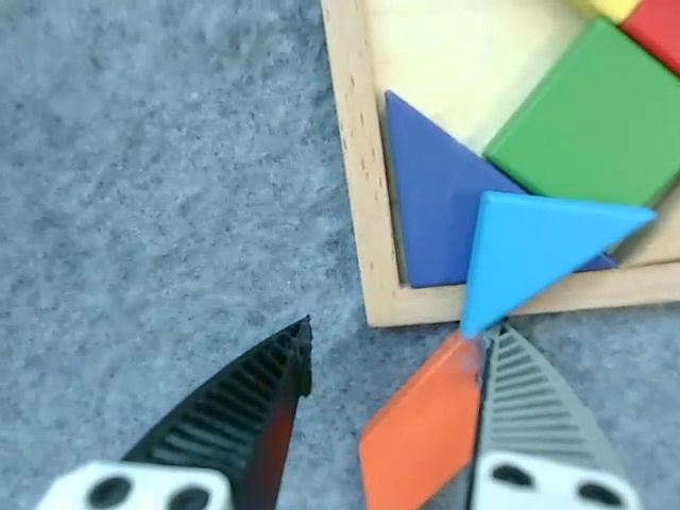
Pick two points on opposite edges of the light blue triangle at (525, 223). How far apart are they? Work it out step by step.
Physical span ≈ 2.2 cm
Edges: (506, 194), (561, 278)
Apparent span = √((561 - 506)² + (278 - 194)²) = 100 px
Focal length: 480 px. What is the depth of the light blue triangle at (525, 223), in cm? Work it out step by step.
Distance from the camera = focal length · physical span / apparent span = 480 · 2.2 / 100 = 10.6 cm
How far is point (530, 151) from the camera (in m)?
0.108
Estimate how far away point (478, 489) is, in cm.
7.2
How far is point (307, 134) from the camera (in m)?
0.124
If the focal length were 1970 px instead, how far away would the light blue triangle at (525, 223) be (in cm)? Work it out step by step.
Distance from the camera = focal length · physical span / apparent span = 1970 · 2.2 / 100 = 43.3 cm
